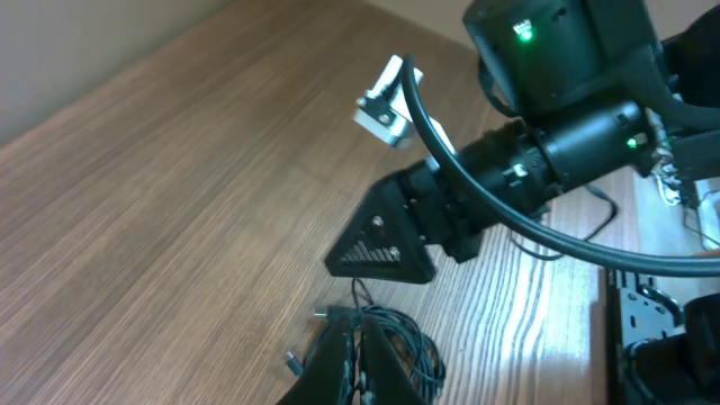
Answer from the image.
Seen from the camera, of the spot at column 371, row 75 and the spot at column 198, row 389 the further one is the spot at column 371, row 75.
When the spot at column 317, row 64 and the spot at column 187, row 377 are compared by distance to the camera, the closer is the spot at column 187, row 377.
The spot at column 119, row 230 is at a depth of 385 millimeters.
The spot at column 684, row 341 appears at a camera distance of 351 millimeters.
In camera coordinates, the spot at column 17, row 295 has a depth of 330 millimeters.
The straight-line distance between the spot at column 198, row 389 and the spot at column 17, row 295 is 189 millimeters.
